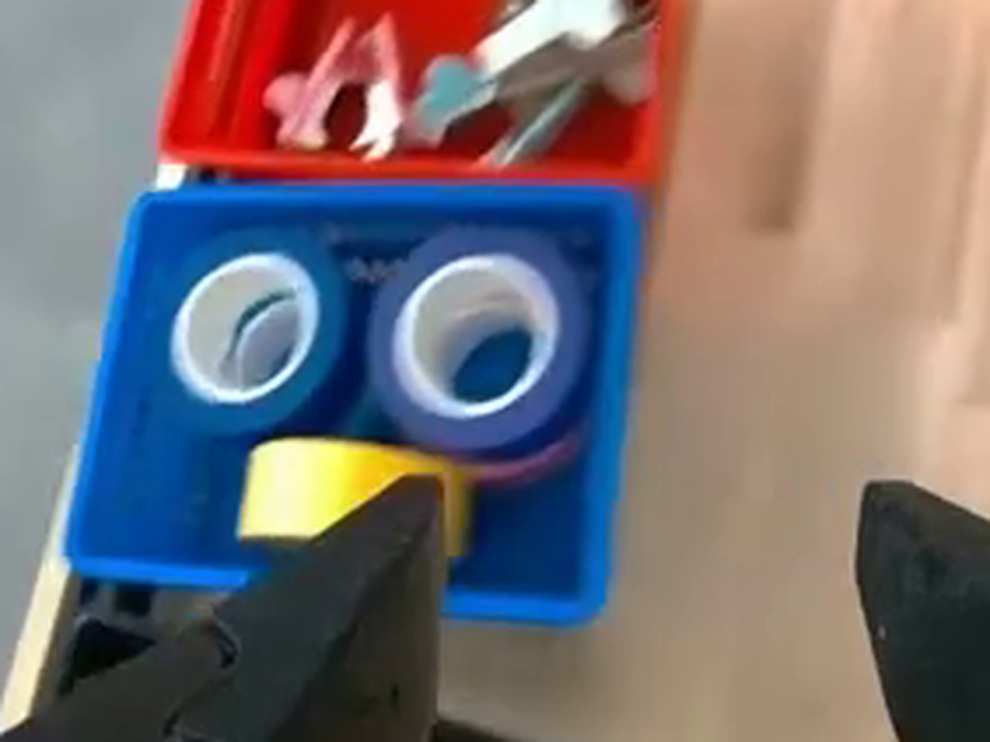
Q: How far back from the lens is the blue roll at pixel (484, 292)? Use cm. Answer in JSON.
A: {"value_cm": 30.9}
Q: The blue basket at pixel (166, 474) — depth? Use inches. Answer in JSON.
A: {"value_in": 12.6}
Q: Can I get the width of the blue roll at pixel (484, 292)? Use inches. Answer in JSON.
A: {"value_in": 2.4}
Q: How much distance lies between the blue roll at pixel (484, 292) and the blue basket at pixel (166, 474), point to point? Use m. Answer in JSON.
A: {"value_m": 0.105}
